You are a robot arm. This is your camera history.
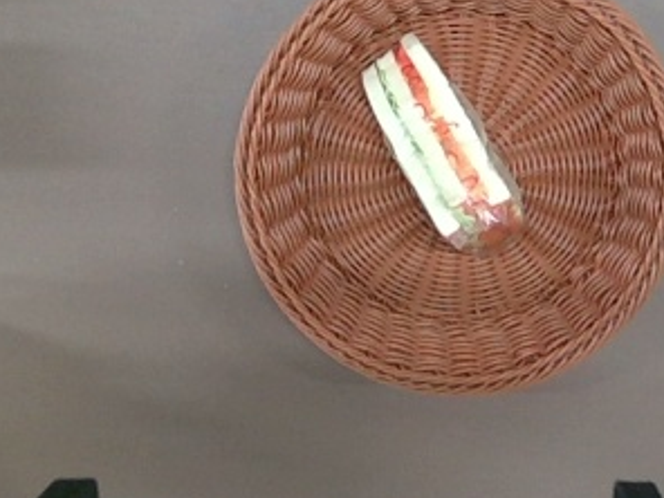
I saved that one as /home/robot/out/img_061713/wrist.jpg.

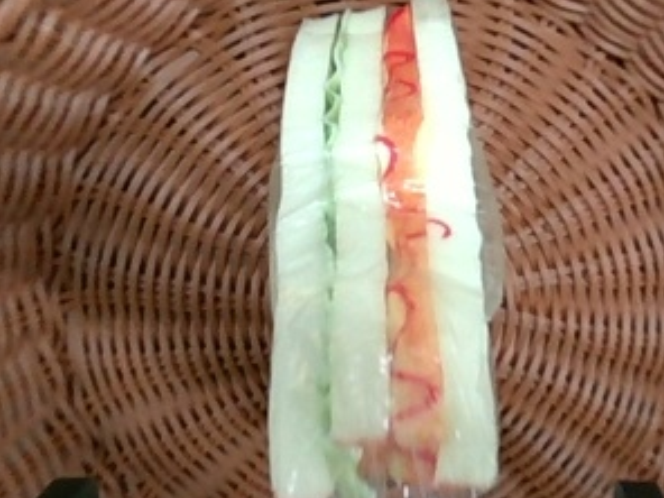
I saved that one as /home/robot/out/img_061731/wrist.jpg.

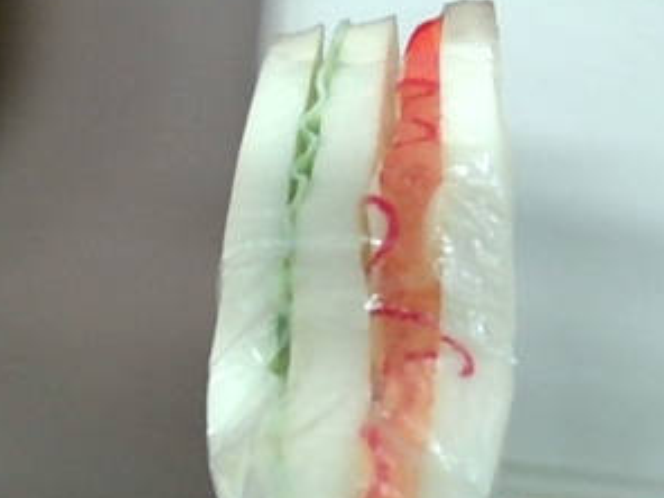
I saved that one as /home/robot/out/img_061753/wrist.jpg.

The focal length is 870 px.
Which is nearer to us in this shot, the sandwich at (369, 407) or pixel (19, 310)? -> sandwich at (369, 407)
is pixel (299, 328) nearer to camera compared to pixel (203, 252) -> yep
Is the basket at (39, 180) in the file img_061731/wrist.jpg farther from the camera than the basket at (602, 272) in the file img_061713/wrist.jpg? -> nope
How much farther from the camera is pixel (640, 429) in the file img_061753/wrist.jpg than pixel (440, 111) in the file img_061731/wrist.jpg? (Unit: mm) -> 218
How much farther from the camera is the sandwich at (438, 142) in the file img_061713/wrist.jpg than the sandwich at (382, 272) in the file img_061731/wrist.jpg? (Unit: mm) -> 322
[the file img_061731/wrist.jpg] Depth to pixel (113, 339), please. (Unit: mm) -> 298
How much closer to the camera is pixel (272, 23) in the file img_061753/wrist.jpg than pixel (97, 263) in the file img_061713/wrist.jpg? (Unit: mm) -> 260
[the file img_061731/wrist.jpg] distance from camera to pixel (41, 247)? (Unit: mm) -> 292
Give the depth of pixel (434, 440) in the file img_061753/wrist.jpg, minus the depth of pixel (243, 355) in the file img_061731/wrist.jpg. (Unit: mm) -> -174
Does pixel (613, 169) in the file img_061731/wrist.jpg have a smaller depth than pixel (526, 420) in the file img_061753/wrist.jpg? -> yep
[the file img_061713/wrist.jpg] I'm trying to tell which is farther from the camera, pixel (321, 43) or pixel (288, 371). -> pixel (288, 371)
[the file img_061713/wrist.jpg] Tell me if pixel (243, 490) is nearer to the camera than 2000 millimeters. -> yep
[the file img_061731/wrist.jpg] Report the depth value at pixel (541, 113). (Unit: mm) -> 276
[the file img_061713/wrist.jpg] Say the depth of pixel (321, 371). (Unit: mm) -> 650
